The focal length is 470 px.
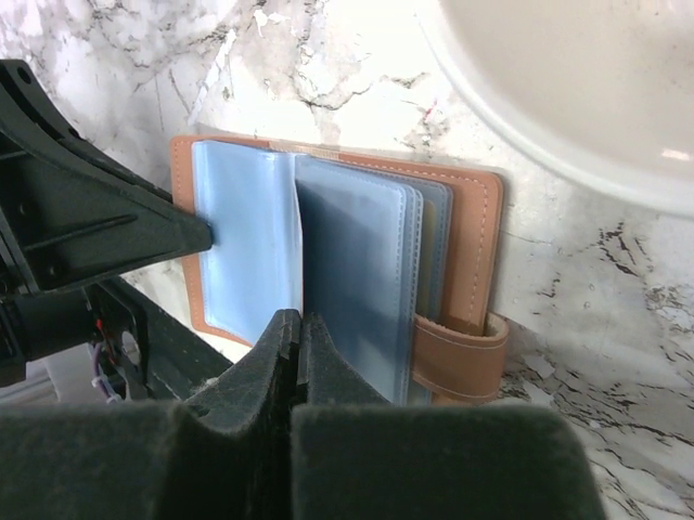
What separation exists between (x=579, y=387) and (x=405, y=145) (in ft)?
0.283

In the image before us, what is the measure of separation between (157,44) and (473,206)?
190 mm

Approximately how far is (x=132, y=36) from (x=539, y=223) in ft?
0.774

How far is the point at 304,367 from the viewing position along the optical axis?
0.099m

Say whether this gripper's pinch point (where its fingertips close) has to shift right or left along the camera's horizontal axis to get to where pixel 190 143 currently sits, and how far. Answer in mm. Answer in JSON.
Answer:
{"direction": "left", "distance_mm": 58}

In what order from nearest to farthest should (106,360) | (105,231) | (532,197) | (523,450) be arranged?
(523,450)
(532,197)
(105,231)
(106,360)

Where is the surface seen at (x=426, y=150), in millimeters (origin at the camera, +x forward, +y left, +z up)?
(145, -24, 33)

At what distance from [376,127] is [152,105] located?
0.159 meters

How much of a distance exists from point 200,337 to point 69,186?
125mm

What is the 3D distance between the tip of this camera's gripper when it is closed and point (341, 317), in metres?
0.024

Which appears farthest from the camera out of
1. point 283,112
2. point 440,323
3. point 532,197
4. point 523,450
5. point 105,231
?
point 105,231

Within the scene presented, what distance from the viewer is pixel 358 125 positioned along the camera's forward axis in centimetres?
16.0

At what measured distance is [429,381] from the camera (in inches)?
5.96

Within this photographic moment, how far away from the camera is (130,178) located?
21.4 cm

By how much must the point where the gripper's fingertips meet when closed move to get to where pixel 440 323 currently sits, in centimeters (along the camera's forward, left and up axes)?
(0.3, -4.4, 0.0)

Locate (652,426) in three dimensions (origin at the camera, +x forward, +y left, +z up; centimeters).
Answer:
(12.2, -7.7, -4.2)

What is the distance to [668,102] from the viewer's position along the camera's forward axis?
0.103m

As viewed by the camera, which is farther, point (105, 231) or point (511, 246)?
point (105, 231)

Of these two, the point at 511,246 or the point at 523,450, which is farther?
the point at 511,246

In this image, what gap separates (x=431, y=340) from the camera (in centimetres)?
14.7

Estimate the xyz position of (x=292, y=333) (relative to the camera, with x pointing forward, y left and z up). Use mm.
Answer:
(122, 14, -19)

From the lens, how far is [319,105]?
0.559 feet

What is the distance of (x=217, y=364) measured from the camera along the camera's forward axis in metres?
0.283

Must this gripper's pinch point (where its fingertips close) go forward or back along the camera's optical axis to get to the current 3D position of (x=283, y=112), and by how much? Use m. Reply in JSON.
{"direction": "forward", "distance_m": 0.035}

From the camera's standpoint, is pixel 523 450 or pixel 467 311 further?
pixel 467 311

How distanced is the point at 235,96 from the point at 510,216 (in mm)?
130

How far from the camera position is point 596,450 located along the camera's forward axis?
0.437ft
